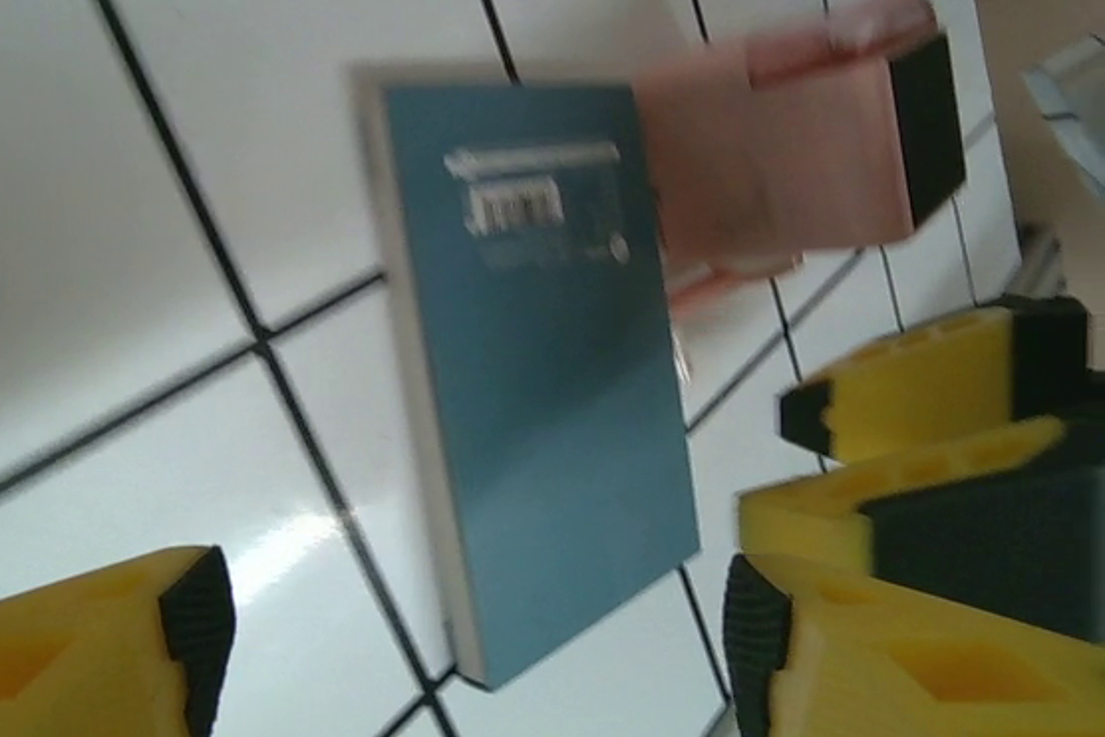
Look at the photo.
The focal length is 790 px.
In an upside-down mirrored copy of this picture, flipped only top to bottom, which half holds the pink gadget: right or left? right
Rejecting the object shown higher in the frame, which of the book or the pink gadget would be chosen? the book
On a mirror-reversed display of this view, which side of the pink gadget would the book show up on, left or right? right
